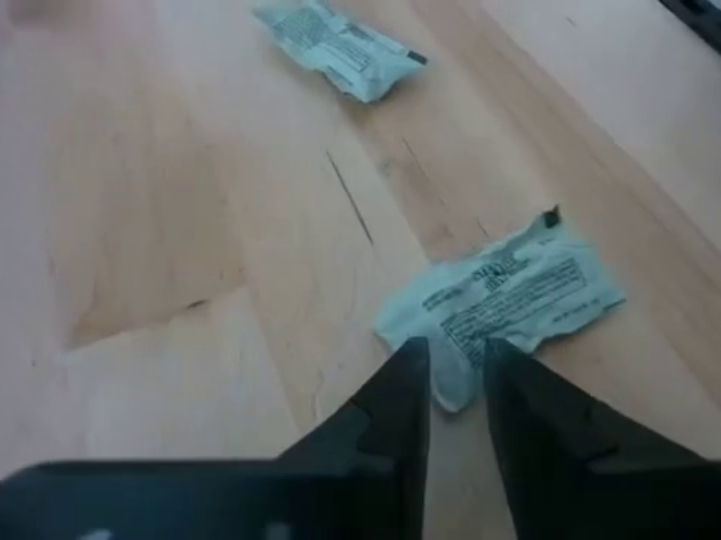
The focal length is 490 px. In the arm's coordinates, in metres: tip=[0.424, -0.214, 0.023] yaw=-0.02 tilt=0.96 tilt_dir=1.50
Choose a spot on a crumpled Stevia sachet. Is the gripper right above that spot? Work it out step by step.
Crumpled Stevia sachet: pixel (502, 300)
Going straight down, the gripper lands at: (457, 365)
Offset right in the image ≈ 0.012 m
Offset up in the image ≈ 0.016 m
Image right, in the arm's axes = (cos(yaw), sin(yaw)) = (cos(-0.02), sin(-0.02)) = (1.000, -0.020)
Image up, in the arm's axes = (-sin(yaw), cos(yaw)) = (0.020, 1.000)
Move = offset right × image right + offset up × image up = 0.012 × (1.000, -0.020) + 0.016 × (0.020, 1.000) = (0.012, 0.016) m
New position = tip + move = (0.424, -0.214) + (0.012, 0.016) = (0.436, -0.198) m
Length of the move = √(0.012² + 0.016²) = 0.02000 m
Lined up (within 0.02 m)? 0.02000 ≥ 0.02, so no
